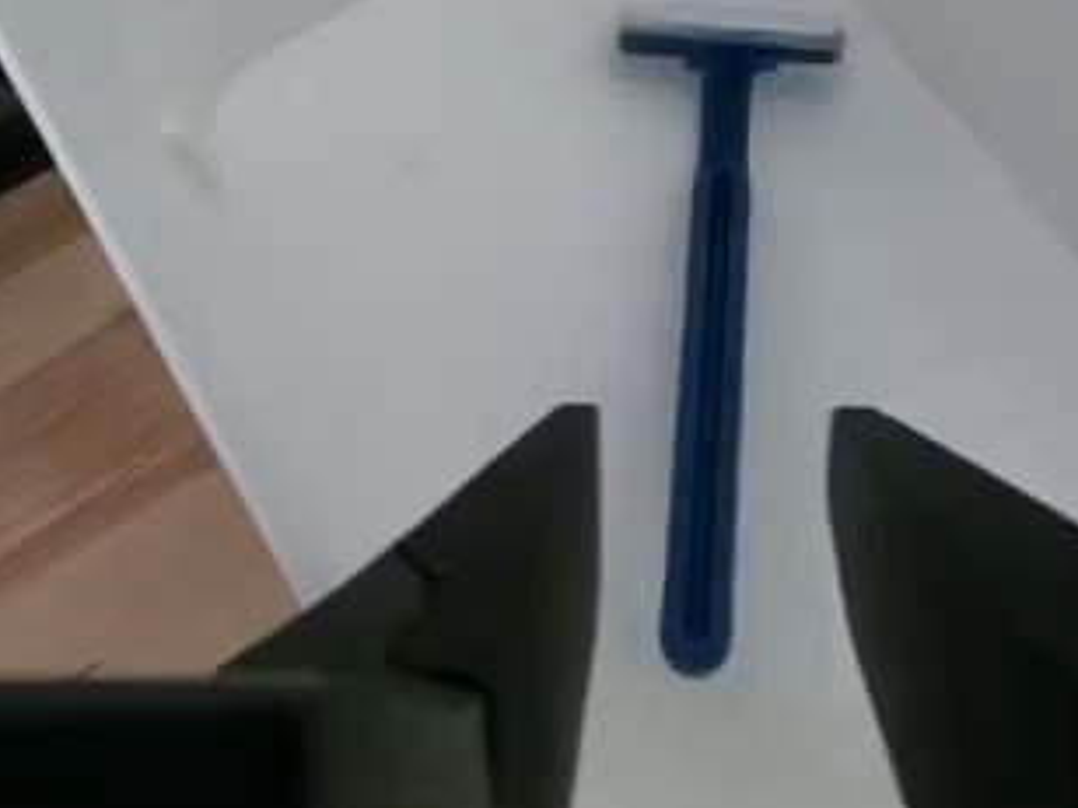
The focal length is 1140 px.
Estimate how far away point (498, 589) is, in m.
0.070
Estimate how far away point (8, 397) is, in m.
0.195
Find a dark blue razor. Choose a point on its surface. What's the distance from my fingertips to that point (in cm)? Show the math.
Where the fingertips would meet: at (724, 470), depth ≈ 11.0 cm
Dark blue razor: at (708, 330), depth ≈ 18.7 cm
Ahead = object depth − fingertip depth = 18.7 − 11.0 = 7.7 cm
Right of the fingertips ≈ 0.5 cm
Down from the fingertips ≈ -1.0 cm
Straight-line distance = √(ahead² + right² + down²) = √(7.7² + 0.5² + (-1.0)²) = 7.8 cm
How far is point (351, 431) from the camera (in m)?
0.187
